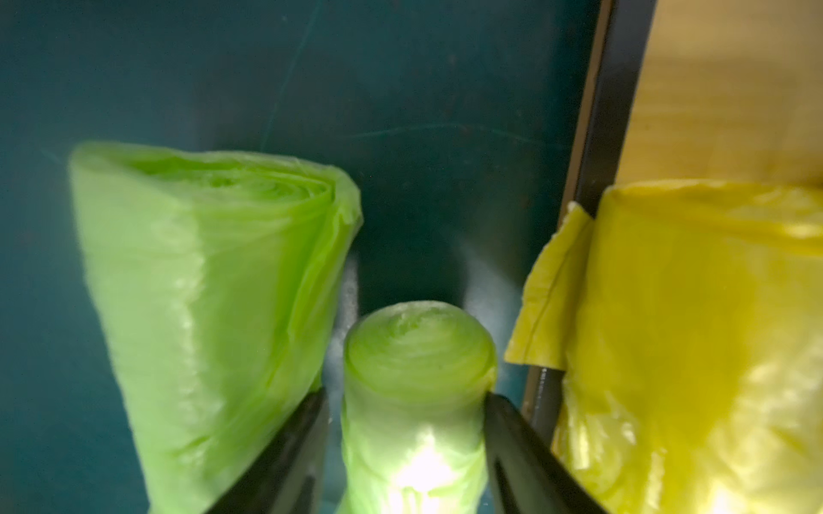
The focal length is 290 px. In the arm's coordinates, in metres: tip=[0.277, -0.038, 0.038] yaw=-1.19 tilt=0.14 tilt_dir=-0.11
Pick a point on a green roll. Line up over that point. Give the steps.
Green roll: pixel (419, 357)
Going straight down, the gripper lands at: (407, 411)
Error right in the picture ≈ 0.003 m
Error up in the picture ≈ 0.021 m
Picture right, in the arm's axes = (cos(yaw), sin(yaw)) = (cos(-1.19), sin(-1.19)) = (0.372, -0.928)
Picture up, in the arm's axes = (-sin(yaw), cos(yaw)) = (0.928, 0.372)
Move = error right × picture right + error up × picture up = 0.003 × (0.372, -0.928) + 0.021 × (0.928, 0.372) = (0.021, 0.005) m
Goal = tip + move = (0.277, -0.038) + (0.021, 0.005) = (0.298, -0.033) m
Distance to move = √(0.021² + 0.005²) = 0.022 m
Already lined up (within 0.02 m)? 0.022 ≥ 0.02, so no
